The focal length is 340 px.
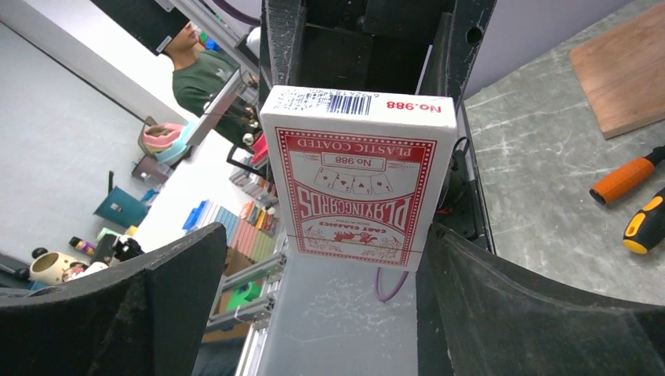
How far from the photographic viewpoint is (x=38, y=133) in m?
2.257

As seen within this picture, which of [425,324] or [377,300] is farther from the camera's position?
[377,300]

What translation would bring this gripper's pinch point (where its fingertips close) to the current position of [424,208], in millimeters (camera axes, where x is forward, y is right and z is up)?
(-14, 40, 10)

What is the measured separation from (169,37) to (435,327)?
2.883 feet

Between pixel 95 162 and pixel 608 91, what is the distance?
114.02 inches

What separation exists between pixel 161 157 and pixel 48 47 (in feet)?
3.683

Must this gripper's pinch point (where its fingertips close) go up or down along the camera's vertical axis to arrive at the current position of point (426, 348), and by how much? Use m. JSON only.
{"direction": "down", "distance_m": 0.196}

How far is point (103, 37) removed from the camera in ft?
8.261

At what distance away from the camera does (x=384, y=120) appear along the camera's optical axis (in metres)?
0.110

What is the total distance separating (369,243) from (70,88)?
318.8 centimetres

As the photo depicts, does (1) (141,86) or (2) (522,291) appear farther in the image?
(1) (141,86)

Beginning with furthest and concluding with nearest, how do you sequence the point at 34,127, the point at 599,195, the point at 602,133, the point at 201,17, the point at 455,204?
the point at 34,127, the point at 201,17, the point at 455,204, the point at 602,133, the point at 599,195

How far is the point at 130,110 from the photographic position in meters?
2.758

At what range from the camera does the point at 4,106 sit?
2187 millimetres

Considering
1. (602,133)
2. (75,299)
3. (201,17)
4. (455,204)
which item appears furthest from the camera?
(201,17)

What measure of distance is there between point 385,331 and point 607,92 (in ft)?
1.553

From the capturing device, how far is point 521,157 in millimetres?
535

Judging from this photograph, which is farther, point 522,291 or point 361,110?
point 361,110

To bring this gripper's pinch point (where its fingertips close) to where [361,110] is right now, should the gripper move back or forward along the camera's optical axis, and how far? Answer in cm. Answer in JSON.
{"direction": "back", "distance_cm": 3.6}

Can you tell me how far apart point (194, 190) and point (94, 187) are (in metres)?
0.658

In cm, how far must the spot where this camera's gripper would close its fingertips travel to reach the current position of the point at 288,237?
2.1

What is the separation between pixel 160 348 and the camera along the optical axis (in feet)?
0.306

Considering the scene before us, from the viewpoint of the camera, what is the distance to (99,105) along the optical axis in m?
2.605

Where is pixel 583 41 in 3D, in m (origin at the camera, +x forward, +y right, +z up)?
(0.564, 0.411, 0.243)

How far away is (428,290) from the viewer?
50.1cm

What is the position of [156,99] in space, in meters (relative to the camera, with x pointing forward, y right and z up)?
(2.648, -1.428, 0.679)

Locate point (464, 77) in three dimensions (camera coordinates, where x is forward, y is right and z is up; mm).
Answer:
(157, 58, 51)
